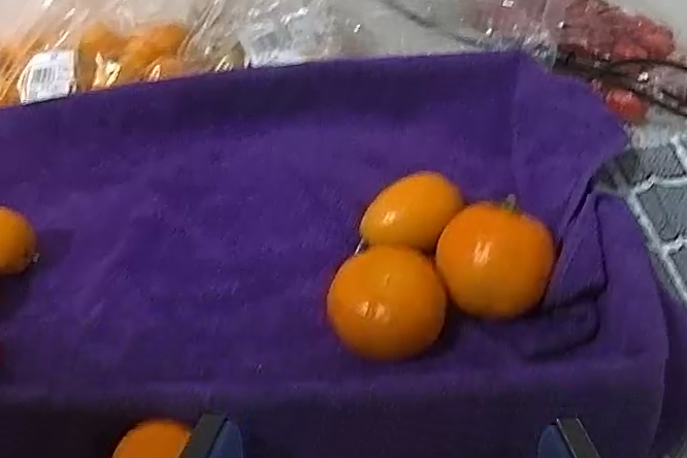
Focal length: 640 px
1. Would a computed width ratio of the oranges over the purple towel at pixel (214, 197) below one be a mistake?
no
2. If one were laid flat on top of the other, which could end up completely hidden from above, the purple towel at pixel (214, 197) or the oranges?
the oranges
